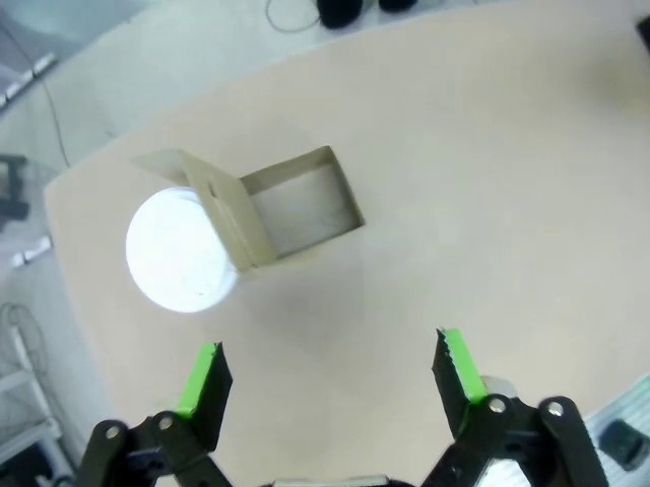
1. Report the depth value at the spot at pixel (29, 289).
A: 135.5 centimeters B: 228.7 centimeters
A
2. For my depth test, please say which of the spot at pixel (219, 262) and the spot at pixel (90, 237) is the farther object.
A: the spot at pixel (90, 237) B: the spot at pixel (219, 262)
A
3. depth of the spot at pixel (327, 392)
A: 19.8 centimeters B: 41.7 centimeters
B
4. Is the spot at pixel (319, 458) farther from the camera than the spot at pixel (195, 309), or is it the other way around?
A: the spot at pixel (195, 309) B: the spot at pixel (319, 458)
B
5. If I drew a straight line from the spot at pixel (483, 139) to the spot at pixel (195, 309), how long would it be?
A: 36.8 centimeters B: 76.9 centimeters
A
